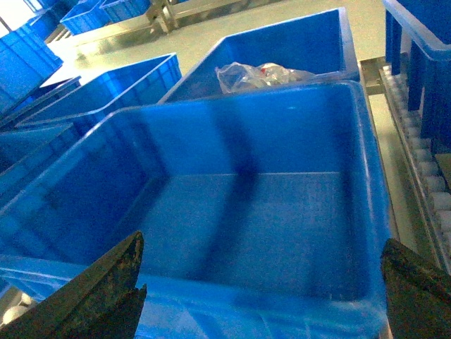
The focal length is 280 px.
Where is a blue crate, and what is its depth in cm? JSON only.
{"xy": [266, 233], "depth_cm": 42.6}
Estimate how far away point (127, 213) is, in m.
0.548
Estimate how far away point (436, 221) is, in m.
0.390
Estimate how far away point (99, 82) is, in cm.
103.8
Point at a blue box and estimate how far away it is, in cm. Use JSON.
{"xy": [139, 84], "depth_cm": 77.4}
